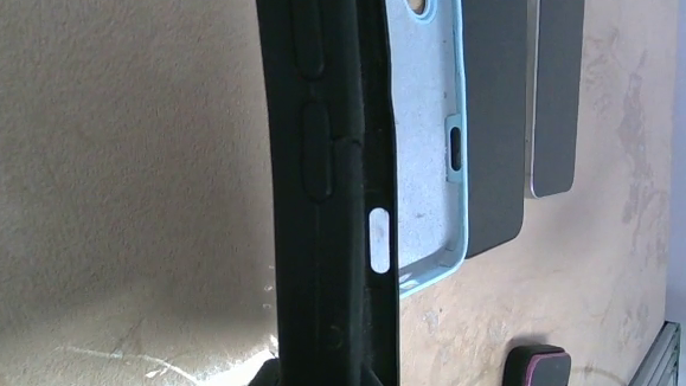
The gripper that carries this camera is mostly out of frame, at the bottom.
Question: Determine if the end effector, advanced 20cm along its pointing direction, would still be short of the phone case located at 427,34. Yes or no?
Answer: No

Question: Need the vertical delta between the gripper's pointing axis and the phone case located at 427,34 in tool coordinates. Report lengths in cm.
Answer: up 5.9

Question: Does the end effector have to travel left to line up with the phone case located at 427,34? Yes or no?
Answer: No

